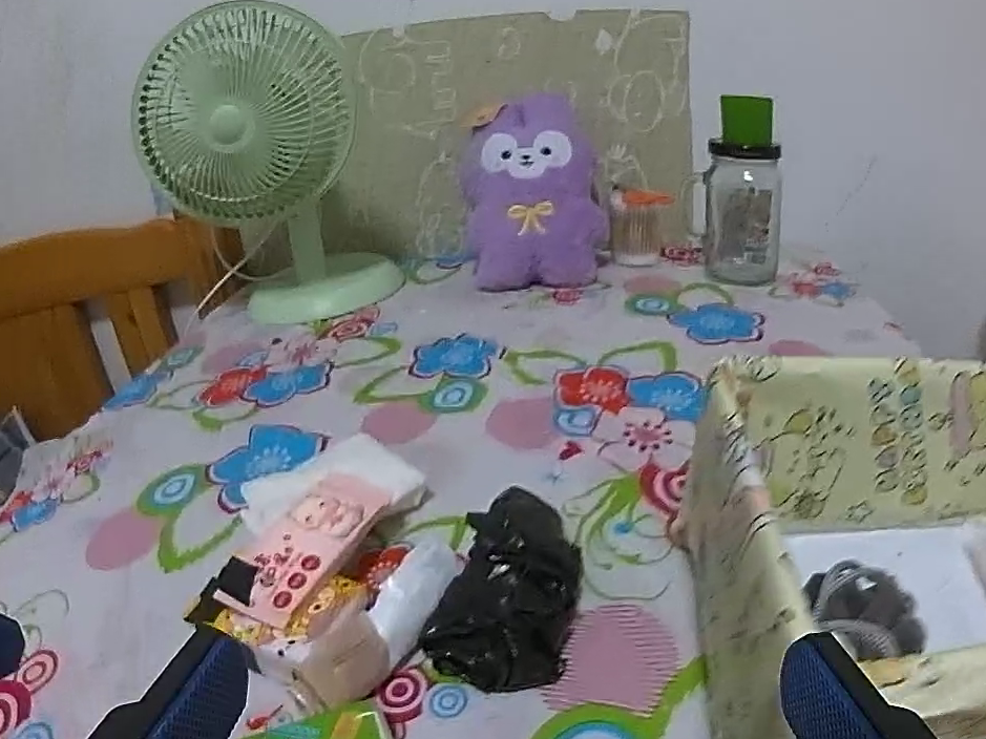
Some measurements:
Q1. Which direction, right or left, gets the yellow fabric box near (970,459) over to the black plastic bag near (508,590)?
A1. left

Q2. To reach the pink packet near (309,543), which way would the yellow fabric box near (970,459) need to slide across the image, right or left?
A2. left

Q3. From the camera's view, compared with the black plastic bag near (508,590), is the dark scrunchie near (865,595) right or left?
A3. right

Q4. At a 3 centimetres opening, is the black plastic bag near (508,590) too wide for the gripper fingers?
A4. yes

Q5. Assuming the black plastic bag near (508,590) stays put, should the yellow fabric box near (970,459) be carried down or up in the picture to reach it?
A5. down

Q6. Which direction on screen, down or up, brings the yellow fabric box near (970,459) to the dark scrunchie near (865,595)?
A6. down

